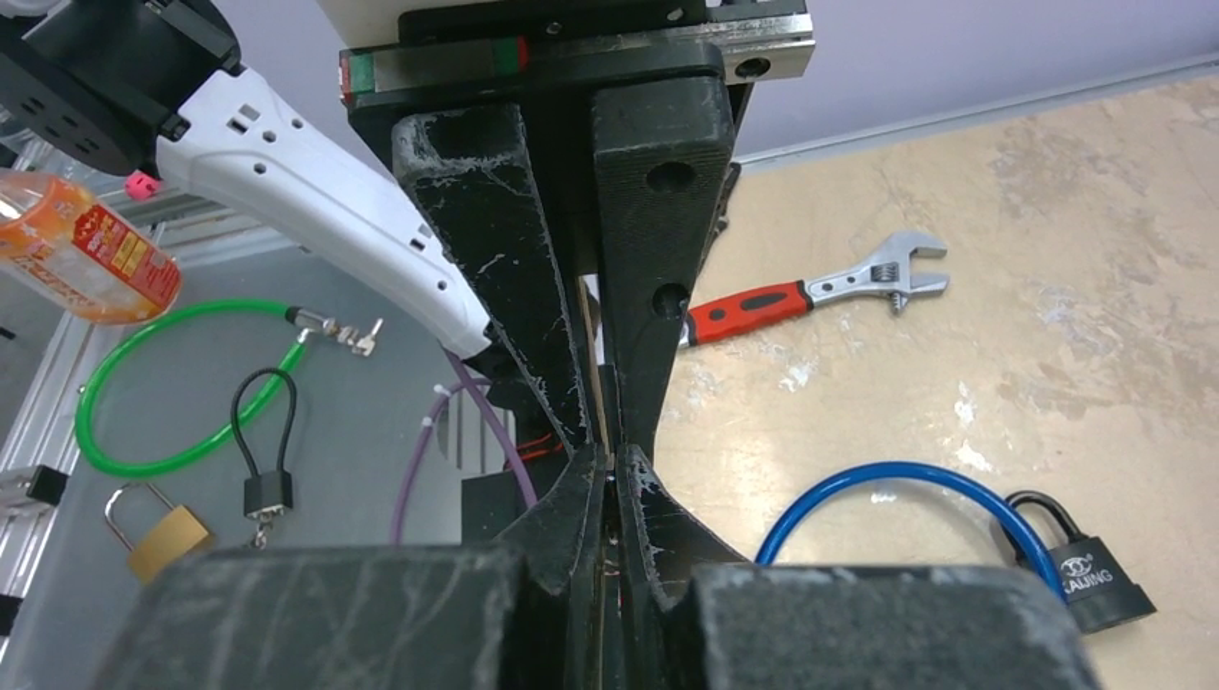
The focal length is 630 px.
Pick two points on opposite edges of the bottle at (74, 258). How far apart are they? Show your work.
Actual size ≈ 10.5 cm
Endpoints: (50, 298), (106, 206)
Size in pixels = √((106 − 50)² + (298 − 206)²) = 108 px
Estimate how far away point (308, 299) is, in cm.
62.8
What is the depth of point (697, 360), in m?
0.524
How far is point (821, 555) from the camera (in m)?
0.427
